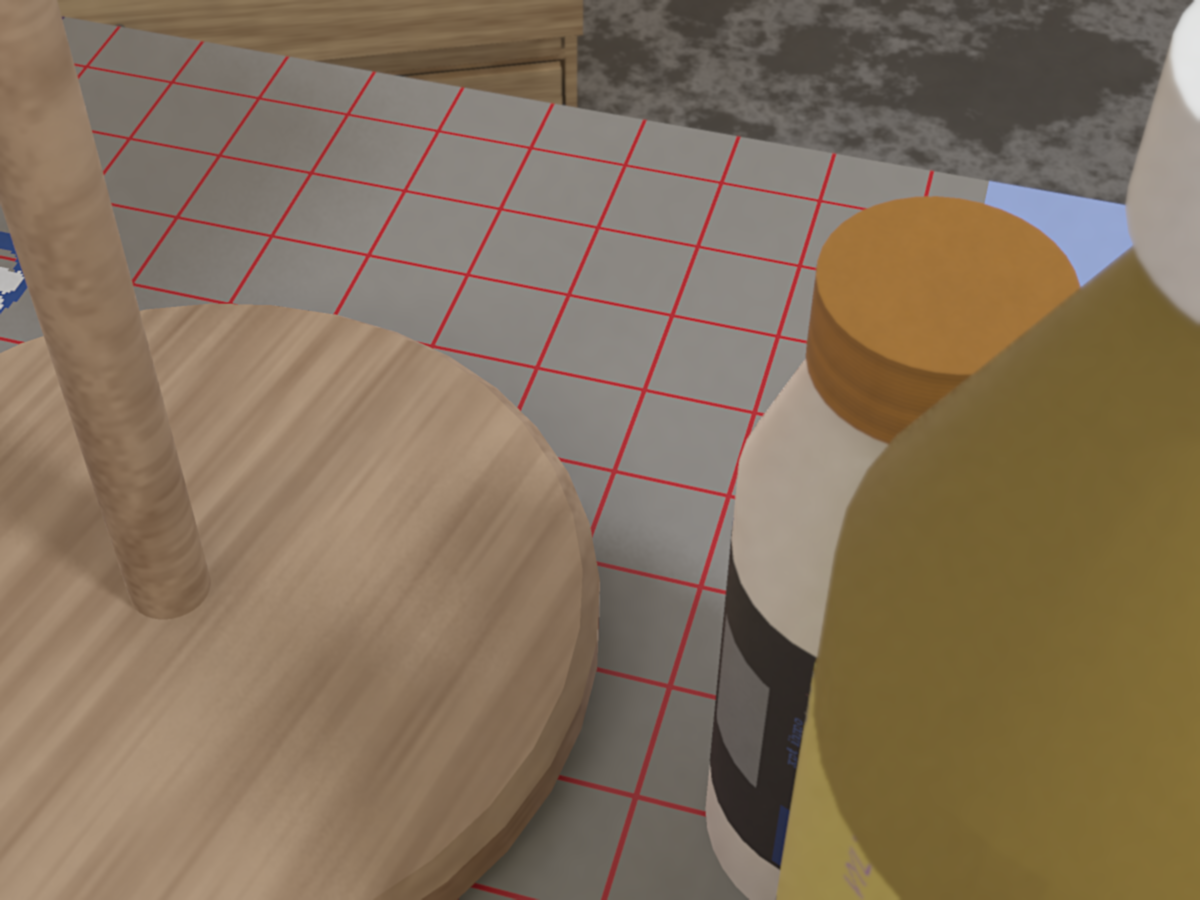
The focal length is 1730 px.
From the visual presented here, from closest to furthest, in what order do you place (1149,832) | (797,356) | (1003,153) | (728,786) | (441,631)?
(1149,832) < (728,786) < (441,631) < (797,356) < (1003,153)

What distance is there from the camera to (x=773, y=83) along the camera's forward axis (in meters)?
1.825

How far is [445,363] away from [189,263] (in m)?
0.075

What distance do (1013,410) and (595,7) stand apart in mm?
1846

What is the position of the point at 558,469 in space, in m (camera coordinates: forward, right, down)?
(0.319, -0.008, 0.004)

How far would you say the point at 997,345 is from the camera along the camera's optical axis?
0.190 m

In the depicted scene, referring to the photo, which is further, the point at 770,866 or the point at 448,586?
the point at 448,586

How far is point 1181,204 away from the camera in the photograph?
113 mm

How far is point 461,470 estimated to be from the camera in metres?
0.317

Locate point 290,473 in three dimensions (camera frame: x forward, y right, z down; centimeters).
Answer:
(31.6, -5.7, 0.4)

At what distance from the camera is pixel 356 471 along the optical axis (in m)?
0.317

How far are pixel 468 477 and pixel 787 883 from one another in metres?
0.141

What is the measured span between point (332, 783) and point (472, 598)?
0.042 meters

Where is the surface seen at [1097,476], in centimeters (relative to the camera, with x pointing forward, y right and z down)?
(12.7, 3.7, 0.2)

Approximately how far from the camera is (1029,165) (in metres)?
1.735

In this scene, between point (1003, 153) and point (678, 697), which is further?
point (1003, 153)

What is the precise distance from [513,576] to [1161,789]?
0.180 meters

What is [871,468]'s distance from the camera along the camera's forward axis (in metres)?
0.163

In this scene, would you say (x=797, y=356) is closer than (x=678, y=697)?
No

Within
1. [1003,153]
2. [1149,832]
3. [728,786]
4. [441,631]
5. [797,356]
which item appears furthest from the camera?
[1003,153]

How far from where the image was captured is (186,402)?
1.077 ft

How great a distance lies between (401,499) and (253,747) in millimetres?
56

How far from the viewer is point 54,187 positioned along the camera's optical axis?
0.225 meters
